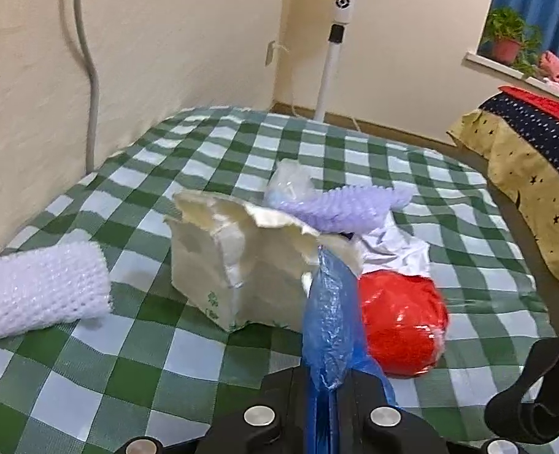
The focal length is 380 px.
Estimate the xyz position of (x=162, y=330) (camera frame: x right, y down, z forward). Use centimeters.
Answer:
(-7.3, 6.3, 21.9)

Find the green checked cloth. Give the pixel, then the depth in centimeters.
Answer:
[34, 400], 15.2 centimeters

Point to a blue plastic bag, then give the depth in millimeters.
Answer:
(330, 331), 109 millimeters

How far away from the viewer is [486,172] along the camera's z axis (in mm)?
910

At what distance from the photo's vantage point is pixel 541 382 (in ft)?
0.47

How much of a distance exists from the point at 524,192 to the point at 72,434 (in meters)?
0.87

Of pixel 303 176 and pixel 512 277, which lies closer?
pixel 512 277

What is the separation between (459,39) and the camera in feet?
4.24

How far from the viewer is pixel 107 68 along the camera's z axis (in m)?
0.36

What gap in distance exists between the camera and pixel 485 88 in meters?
1.39

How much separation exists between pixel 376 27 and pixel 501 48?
696mm

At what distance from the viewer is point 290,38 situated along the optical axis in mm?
1408

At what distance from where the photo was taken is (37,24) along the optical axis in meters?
0.23

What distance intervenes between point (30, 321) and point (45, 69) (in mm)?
215

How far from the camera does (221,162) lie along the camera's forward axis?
0.43 m

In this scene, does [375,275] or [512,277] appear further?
[512,277]

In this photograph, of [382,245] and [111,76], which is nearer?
[382,245]

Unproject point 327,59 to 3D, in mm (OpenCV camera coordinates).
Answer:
(160, -598, 1251)

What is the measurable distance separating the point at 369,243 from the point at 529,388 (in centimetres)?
16.6
